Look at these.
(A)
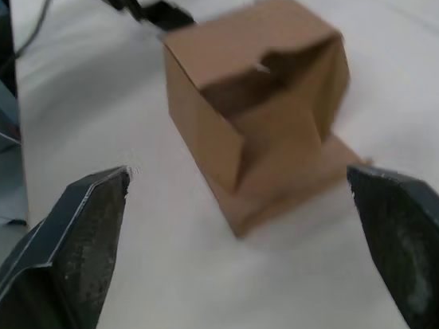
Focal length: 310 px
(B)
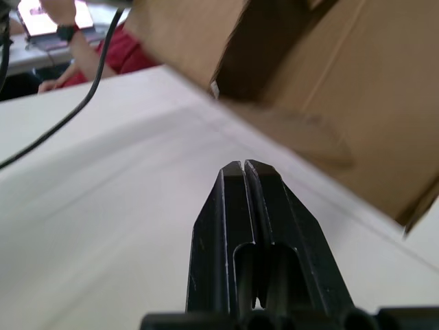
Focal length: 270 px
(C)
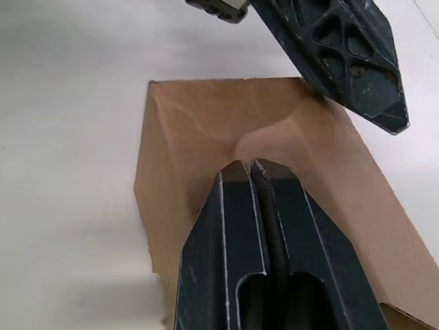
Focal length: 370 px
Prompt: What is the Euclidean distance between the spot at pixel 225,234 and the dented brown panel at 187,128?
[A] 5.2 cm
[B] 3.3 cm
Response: [A] 5.2 cm

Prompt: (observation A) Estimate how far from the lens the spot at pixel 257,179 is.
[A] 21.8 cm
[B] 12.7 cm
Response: [A] 21.8 cm

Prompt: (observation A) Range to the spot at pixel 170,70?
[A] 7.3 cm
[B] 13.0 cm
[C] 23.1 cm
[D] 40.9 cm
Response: [C] 23.1 cm

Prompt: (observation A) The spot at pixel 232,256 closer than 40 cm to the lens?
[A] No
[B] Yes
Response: [B] Yes

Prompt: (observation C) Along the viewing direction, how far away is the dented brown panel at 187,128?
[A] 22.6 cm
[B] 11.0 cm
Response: [B] 11.0 cm

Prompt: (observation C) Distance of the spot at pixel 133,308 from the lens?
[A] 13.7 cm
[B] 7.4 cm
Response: [A] 13.7 cm

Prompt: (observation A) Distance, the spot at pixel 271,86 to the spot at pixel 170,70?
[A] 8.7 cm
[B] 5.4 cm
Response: [A] 8.7 cm

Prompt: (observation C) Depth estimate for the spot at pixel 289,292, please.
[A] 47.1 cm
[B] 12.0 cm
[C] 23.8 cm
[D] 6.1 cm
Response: [D] 6.1 cm

